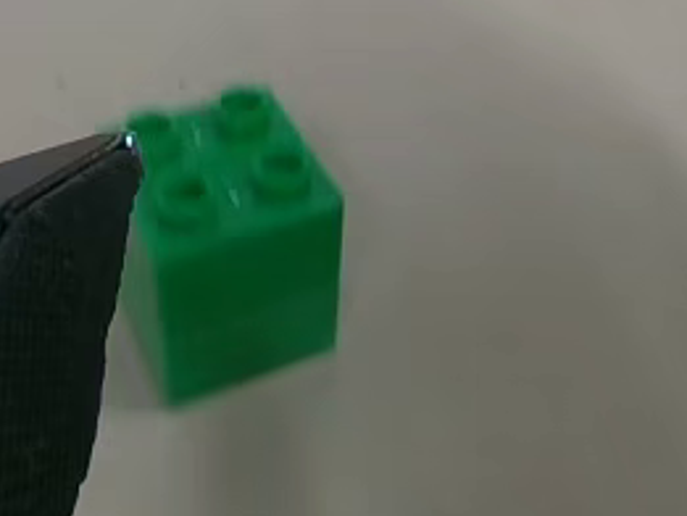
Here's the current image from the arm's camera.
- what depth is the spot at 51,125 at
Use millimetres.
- It's about 225 mm away.
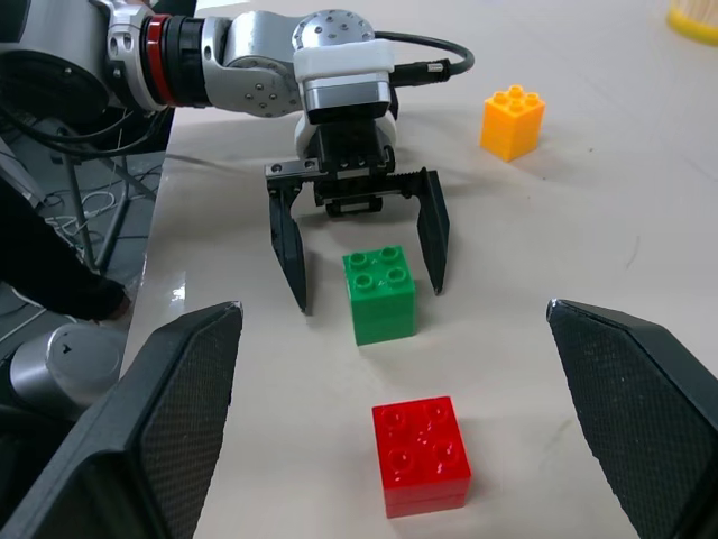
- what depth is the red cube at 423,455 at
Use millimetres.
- It's about 159 mm away.
